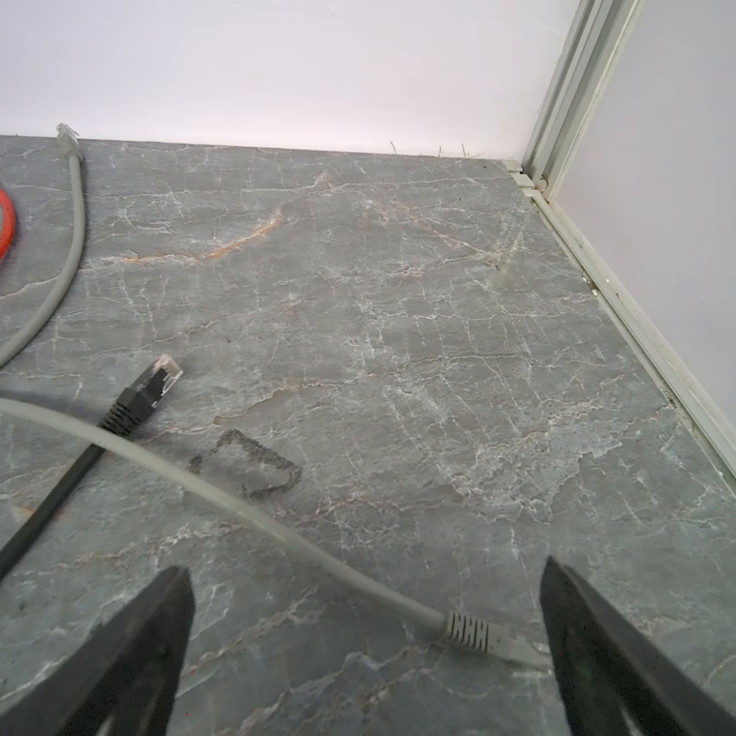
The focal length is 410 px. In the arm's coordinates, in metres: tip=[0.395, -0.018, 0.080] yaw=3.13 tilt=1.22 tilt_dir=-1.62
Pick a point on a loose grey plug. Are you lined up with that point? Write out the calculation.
Loose grey plug: at (485, 636)
Where the gripper would land if it went straight down: (347, 650)
Error right in the picture ≈ 0.046 m
Error up in the picture ≈ 0.002 m
Picture right, in the arm's axes = (cos(yaw), sin(yaw)) = (cos(3.13), sin(3.13)) = (-1.000, 0.012)
Picture up, in the arm's axes = (-sin(yaw), cos(yaw)) = (-0.012, -1.000)
Move = error right × picture right + error up × picture up = 0.046 × (-1.000, 0.012) + 0.002 × (-0.012, -1.000) = (-0.046, -0.001) m
Goal = tip + move = (0.395, -0.018) + (-0.046, -0.001) = (0.349, -0.019) m
Length of the move = √((-0.046)² + (-0.001)²) = 0.046 m
Lined up (within 0.02 m)? 0.046 ≥ 0.02, so no
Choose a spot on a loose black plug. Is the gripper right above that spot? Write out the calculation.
Loose black plug: at (154, 388)
Where the gripper would land if it went straight down: (347, 650)
Error right in the picture ≈ -0.091 m
Error up in the picture ≈ 0.091 m
Picture right, in the arm's axes = (cos(yaw), sin(yaw)) = (cos(3.13), sin(3.13)) = (-1.000, 0.012)
Picture up, in the arm's axes = (-sin(yaw), cos(yaw)) = (-0.012, -1.000)
Move = error right × picture right + error up × picture up = -0.091 × (-1.000, 0.012) + 0.091 × (-0.012, -1.000) = (0.090, -0.092) m
Goal = tip + move = (0.395, -0.018) + (0.090, -0.092) = (0.485, -0.110) m
Length of the move = √(0.090² + (-0.092)²) = 0.129 m
Lined up (within 0.02 m)? 0.129 ≥ 0.02, so no
